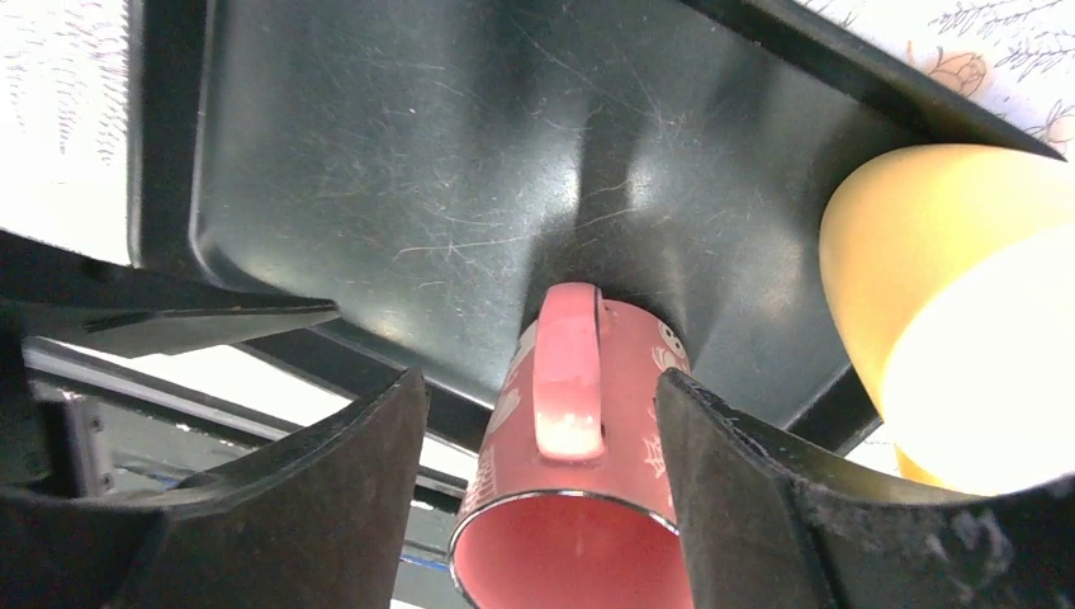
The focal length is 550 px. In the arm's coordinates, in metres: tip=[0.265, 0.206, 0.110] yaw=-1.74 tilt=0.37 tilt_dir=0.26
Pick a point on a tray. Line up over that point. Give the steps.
Tray: at (412, 159)
Spot straight below the gripper: (543, 366)
Gap right in the picture ≈ -0.073 m
Gap up in the picture ≈ 0.029 m
Picture right, in the arm's axes = (cos(yaw), sin(yaw)) = (cos(-1.74), sin(-1.74)) = (-0.168, -0.986)
Picture up, in the arm's axes = (-sin(yaw), cos(yaw)) = (0.986, -0.168)
Move = gap right · picture right + gap up · picture up = -0.073 · (-0.168, -0.986) + 0.029 · (0.986, -0.168) = (0.041, 0.067) m
New position = tip + move = (0.265, 0.206) + (0.041, 0.067) = (0.306, 0.273) m
Length of the move = √(0.041² + 0.067²) = 0.079 m
Already lined up (within 0.02 m)? 0.079 ≥ 0.02, so no
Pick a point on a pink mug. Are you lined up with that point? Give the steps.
Pink mug: at (566, 538)
Spot straight below the gripper: (543, 366)
Gap right in the picture ≈ 0.004 m
Gap up in the picture ≈ -0.101 m
Picture right, in the arm's axes = (cos(yaw), sin(yaw)) = (cos(-1.74), sin(-1.74)) = (-0.168, -0.986)
Picture up, in the arm's axes = (-sin(yaw), cos(yaw)) = (0.986, -0.168)
Move = gap right · picture right + gap up · picture up = 0.004 · (-0.168, -0.986) + (-0.101) · (0.986, -0.168) = (-0.100, 0.013) m
New position = tip + move = (0.265, 0.206) + (-0.100, 0.013) = (0.165, 0.219) m
Length of the move = √((-0.100)² + 0.013²) = 0.101 m
Lined up (within 0.02 m)? 0.101 ≥ 0.02, so no
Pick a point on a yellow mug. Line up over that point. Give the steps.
Yellow mug: at (950, 216)
Spot straight below the gripper: (543, 366)
Gap right in the picture ≈ 0.102 m
Gap up in the picture ≈ 0.041 m
Picture right, in the arm's axes = (cos(yaw), sin(yaw)) = (cos(-1.74), sin(-1.74)) = (-0.168, -0.986)
Picture up, in the arm's axes = (-sin(yaw), cos(yaw)) = (0.986, -0.168)
Move = gap right · picture right + gap up · picture up = 0.102 · (-0.168, -0.986) + 0.041 · (0.986, -0.168) = (0.023, -0.107) m
New position = tip + move = (0.265, 0.206) + (0.023, -0.107) = (0.288, 0.099) m
Length of the move = √(0.023² + (-0.107)²) = 0.109 m
Already lined up (within 0.02 m)? 0.109 ≥ 0.02, so no
